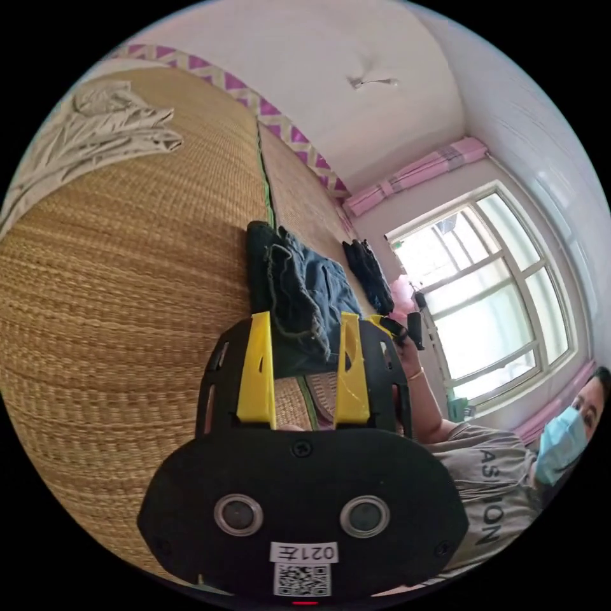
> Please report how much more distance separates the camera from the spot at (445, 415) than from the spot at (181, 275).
1.32 m
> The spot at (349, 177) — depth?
2.09 m
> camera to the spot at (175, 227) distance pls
0.22 m
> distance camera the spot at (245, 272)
0.32 m
